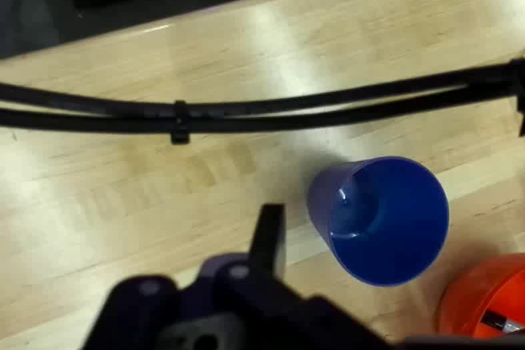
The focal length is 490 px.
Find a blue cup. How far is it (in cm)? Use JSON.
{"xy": [376, 199], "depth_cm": 39.9}
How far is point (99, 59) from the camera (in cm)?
34.1
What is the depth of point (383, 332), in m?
0.414
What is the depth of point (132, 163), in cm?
35.1
